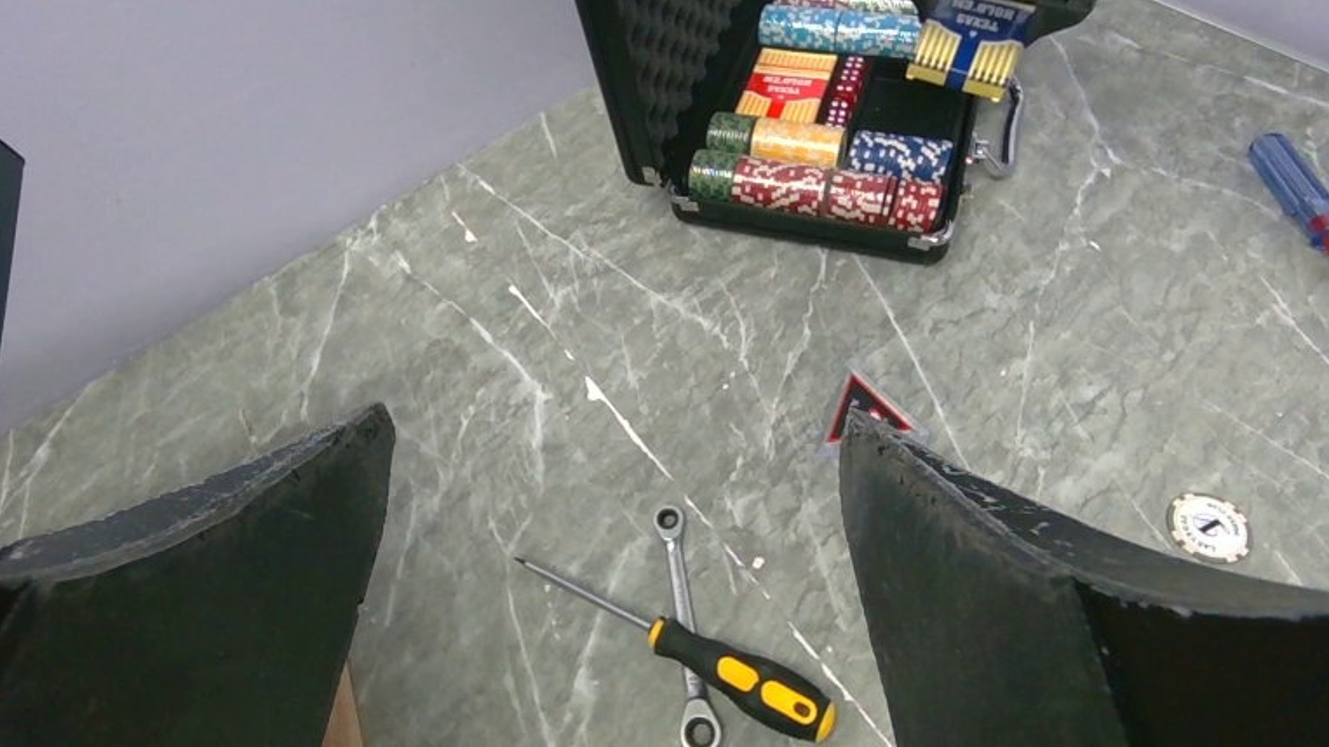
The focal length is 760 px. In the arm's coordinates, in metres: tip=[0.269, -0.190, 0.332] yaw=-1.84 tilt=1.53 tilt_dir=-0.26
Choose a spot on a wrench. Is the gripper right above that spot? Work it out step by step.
Wrench: at (666, 528)
Spot straight below the gripper: (725, 717)
Gap right in the image ~ -0.031 m
Gap up in the image ~ 0.106 m
Image right, in the arm's axes = (cos(yaw), sin(yaw)) = (cos(-1.84), sin(-1.84)) = (-0.266, -0.964)
Image up, in the arm's axes = (-sin(yaw), cos(yaw)) = (0.964, -0.266)
Move = gap right * image right + gap up * image up = -0.031 * (-0.266, -0.964) + 0.106 * (0.964, -0.266) = (0.110, 0.002) m
Goal = tip + move = (0.269, -0.190) + (0.110, 0.002) = (0.379, -0.188) m
Distance to move = sqrt(0.110**2 + 0.002**2) = 0.110 m
Lined up (within 0.02 m)? 0.110 >= 0.02, so no
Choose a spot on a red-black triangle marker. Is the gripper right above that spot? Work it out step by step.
Red-black triangle marker: at (861, 385)
Spot straight below the gripper: (725, 717)
Gap right in the image ~ 0.097 m
Gap up in the image ~ 0.192 m
Image right, in the arm's axes = (cos(yaw), sin(yaw)) = (cos(-1.84), sin(-1.84)) = (-0.266, -0.964)
Image up, in the arm's axes = (-sin(yaw), cos(yaw)) = (0.964, -0.266)
Move = gap right * image right + gap up * image up = 0.097 * (-0.266, -0.964) + 0.192 * (0.964, -0.266) = (0.159, -0.145) m
Goal = tip + move = (0.269, -0.190) + (0.159, -0.145) = (0.428, -0.335) m
Distance to move = sqrt(0.159**2 + (-0.145)**2) = 0.215 m
Lined up (within 0.02 m)? 0.215 >= 0.02, so no
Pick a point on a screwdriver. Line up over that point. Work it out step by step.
Screwdriver: at (763, 686)
Spot straight below the gripper: (725, 717)
Gap right in the image ~ 0.021 m
Gap up in the image ~ 0.009 m
Image right, in the arm's axes = (cos(yaw), sin(yaw)) = (cos(-1.84), sin(-1.84)) = (-0.266, -0.964)
Image up, in the arm's axes = (-sin(yaw), cos(yaw)) = (0.964, -0.266)
Move = gap right * image right + gap up * image up = 0.021 * (-0.266, -0.964) + 0.009 * (0.964, -0.266) = (0.003, -0.023) m
Goal = tip + move = (0.269, -0.190) + (0.003, -0.023) = (0.272, -0.213) m
Distance to move = sqrt(0.003**2 + (-0.023)**2) = 0.023 m
Lined up before moving (within 0.02 m)? 0.023 >= 0.02, so no
